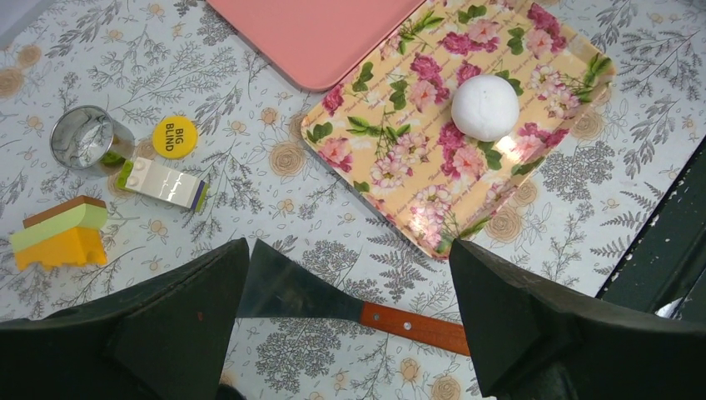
from the fingertips to the wooden handle, what's the x, y, z offset in m? axes are x right, y down, z forward.
(0.084, 0.102, 0.184)

In m, what are the coordinates of the smooth white dough in a camera-aligned frame (x right, y down, z forward) whose origin is the gripper's fingertip point?
(0.132, -0.117, 0.202)

